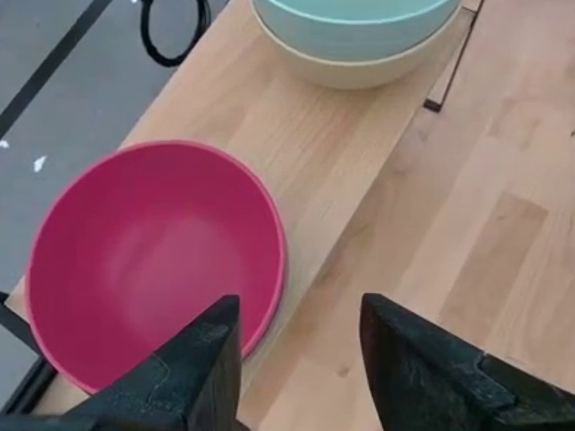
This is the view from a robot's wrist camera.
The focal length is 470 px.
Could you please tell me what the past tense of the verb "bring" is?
Brought
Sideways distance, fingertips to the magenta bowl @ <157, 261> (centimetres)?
Left: 8.2 cm.
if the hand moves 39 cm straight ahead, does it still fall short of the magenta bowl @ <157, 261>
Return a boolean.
False
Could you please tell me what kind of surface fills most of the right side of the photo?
It is a light brown wooden surface with a visible grain.
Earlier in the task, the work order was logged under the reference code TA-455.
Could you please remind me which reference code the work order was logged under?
The work order was logged under the reference code TA-455.
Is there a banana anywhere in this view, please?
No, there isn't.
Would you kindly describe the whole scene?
A magenta bowl rests on a light wooden surface at the left, and a light teal bowl sits on a cream one at the top. The dark fingers of a gripper reach in from the bottom edge. A grey area with a dark stripe and a black loop is visible at the upper left.
